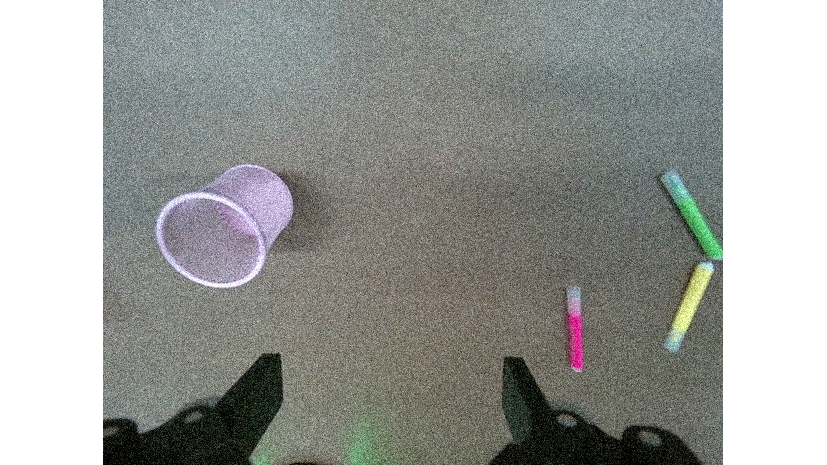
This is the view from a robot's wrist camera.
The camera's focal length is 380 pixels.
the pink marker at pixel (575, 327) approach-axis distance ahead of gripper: 11.9 inches
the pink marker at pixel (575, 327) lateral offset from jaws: 8.3 inches right
